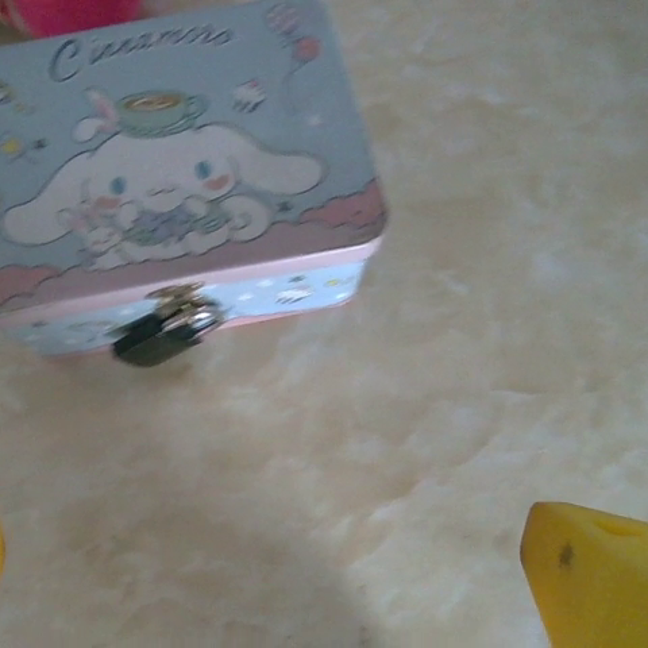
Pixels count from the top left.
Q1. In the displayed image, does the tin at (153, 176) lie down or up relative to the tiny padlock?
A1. up

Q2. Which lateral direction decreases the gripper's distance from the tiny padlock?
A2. left

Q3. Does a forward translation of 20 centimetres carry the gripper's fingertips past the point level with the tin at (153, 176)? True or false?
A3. true

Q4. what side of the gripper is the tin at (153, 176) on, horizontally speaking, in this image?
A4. left

